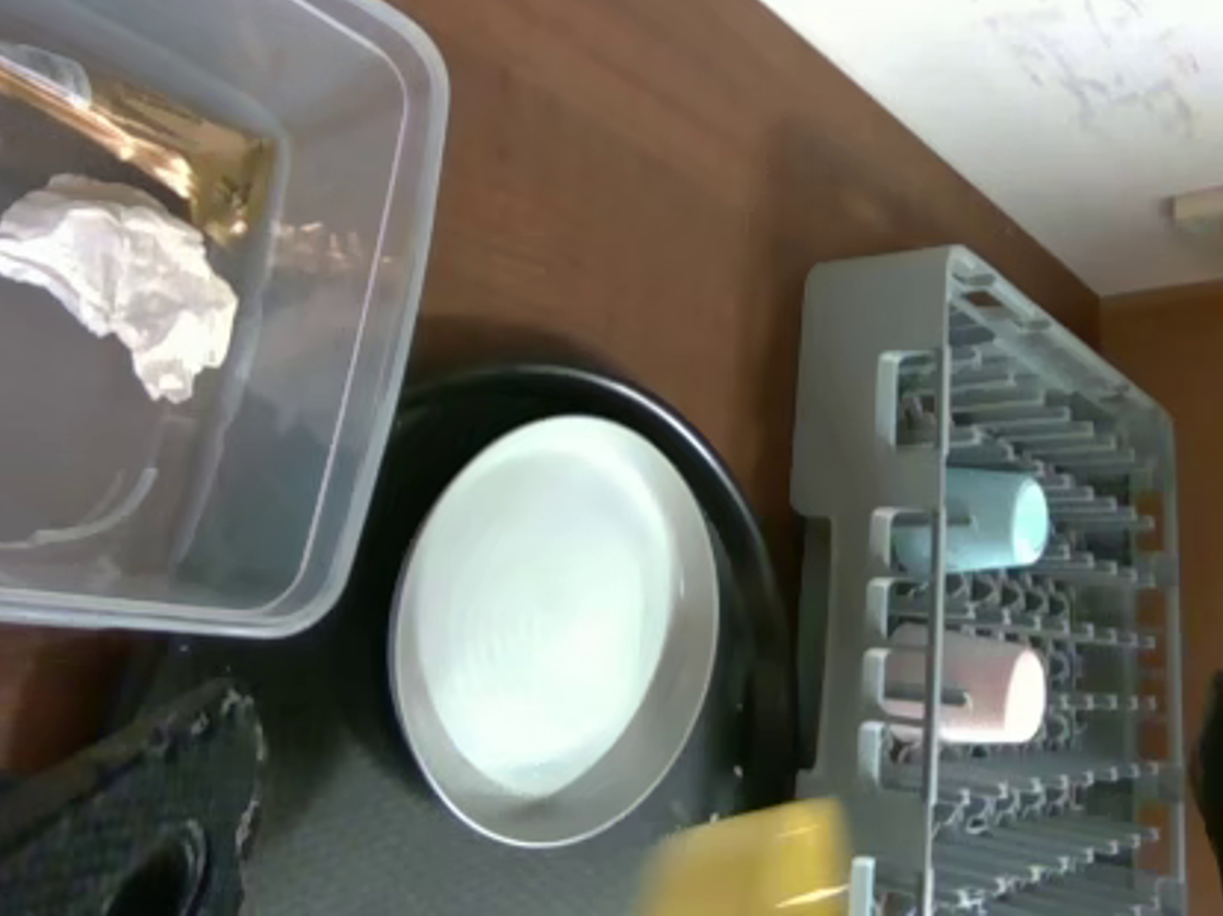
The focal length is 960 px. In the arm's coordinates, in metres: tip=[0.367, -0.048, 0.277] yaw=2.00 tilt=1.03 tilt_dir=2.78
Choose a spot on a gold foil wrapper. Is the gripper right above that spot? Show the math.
Gold foil wrapper: pixel (207, 160)
Going straight down, the gripper lands at: (72, 626)
Offset right in the picture ≈ 0.037 m
Offset up in the picture ≈ 0.146 m
Picture right, in the arm's axes = (cos(yaw), sin(yaw)) = (cos(2.00), sin(2.00)) = (-0.416, 0.909)
Picture up, in the arm's axes = (-sin(yaw), cos(yaw)) = (-0.909, -0.416)
Move = offset right × picture right + offset up × picture up = 0.037 × (-0.416, 0.909) + 0.146 × (-0.909, -0.416) = (-0.148, -0.027) m
Goal = tip + move = (0.367, -0.048) + (-0.148, -0.027) = (0.219, -0.075) m
Length of the move = √((-0.148)² + (-0.027)²) = 0.150 m
Lined up (within 0.02 m)? 0.150 ≥ 0.02, so no
